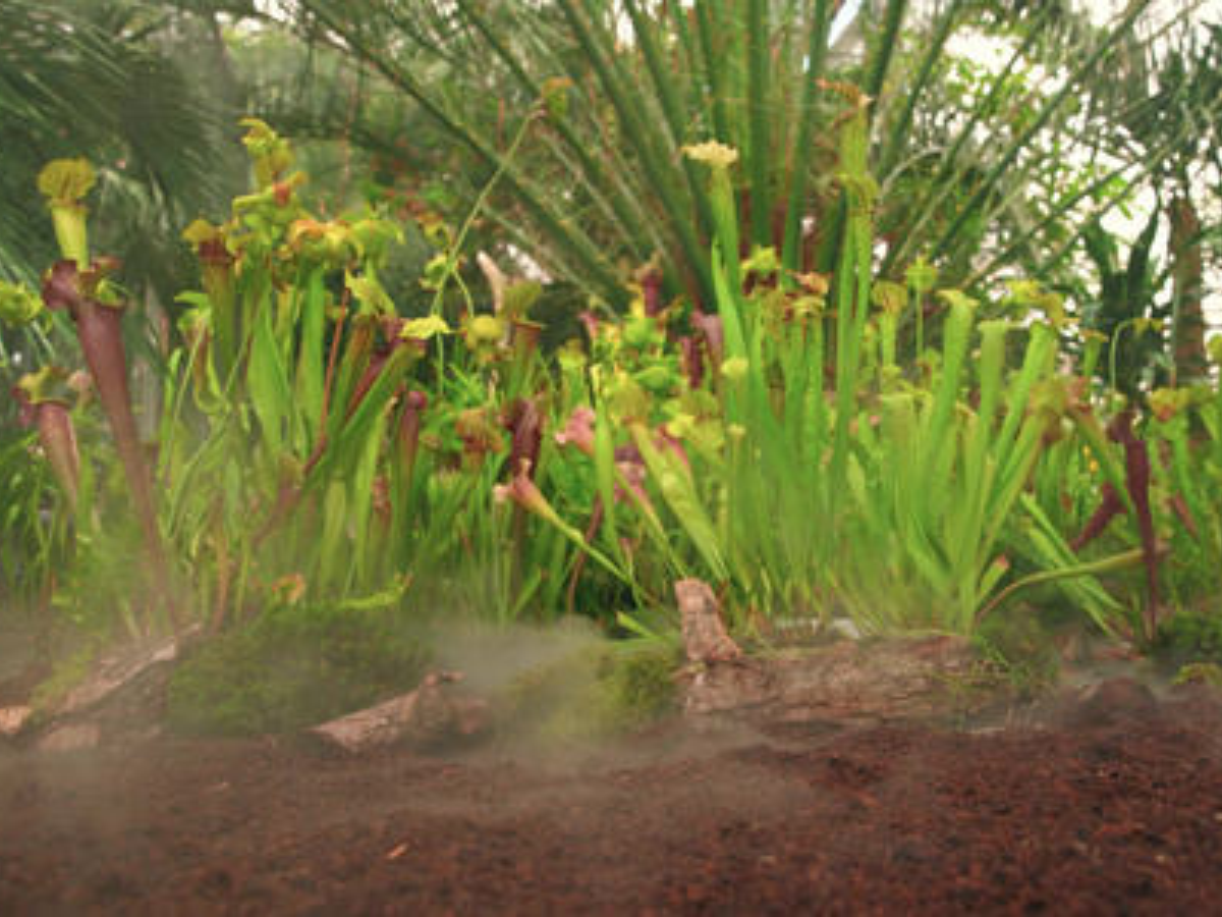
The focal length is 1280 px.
The length of the fallen log located at [823, 673] is what? A rough figure will do.
0.4 metres
Give the depth of the fallen log located at [823, 673] relative to the camera. A rough figure will do.
1.6 metres
Tell me the distance from the viewpoint to the clump of moss located at [291, 673]. A rough figure will do.
1.6 metres
Tell me how long the clump of moss located at [291, 673] is, end to end. A rough figure will do.
0.3 metres
